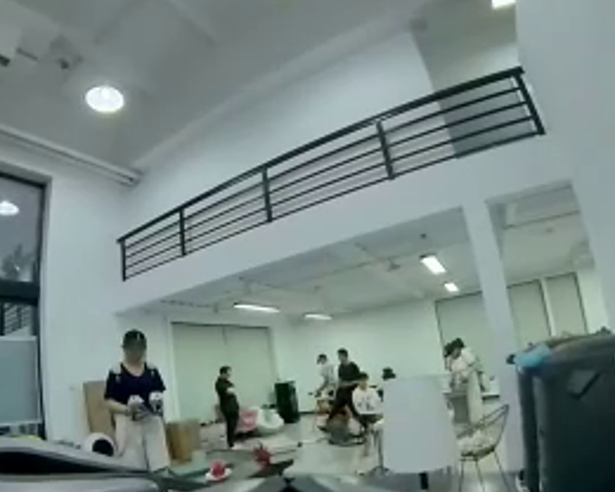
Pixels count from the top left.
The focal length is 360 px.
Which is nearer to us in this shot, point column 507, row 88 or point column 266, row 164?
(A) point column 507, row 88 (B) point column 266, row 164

A

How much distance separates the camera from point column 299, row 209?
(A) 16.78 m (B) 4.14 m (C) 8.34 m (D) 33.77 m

B

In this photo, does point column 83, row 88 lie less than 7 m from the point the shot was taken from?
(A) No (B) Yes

B

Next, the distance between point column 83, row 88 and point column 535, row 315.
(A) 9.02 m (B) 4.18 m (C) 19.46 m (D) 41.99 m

A

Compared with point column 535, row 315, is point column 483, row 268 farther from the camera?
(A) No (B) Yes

A

